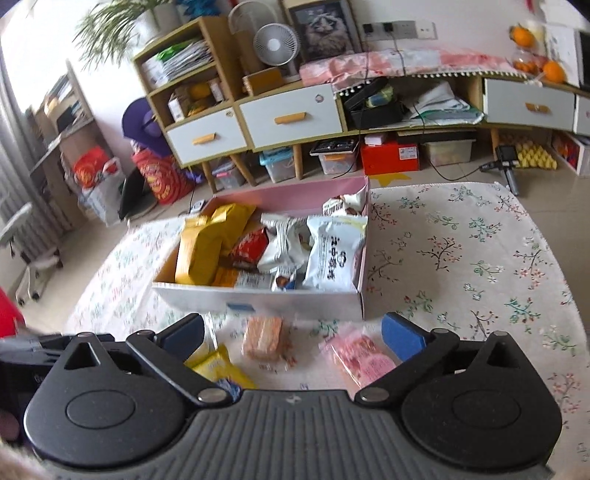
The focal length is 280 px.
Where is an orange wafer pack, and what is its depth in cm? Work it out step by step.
Position in the image: (264, 338)
Edges: (243, 338), (288, 339)
Apparent size = √((288 - 243)² + (339 - 338)²) = 45 px
Actual size ≈ 4.1 cm
Distance from the camera = focal length × actual size / apparent size = 280 × 4.1 / 45 = 25.5 cm
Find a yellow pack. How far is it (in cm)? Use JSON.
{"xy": [218, 366], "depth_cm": 22.1}
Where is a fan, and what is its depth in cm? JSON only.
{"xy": [277, 43], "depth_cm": 82.4}
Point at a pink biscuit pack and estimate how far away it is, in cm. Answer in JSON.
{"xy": [360, 360], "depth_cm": 19.5}
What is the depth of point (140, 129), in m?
1.086
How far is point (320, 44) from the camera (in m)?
0.901
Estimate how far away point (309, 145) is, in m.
1.072
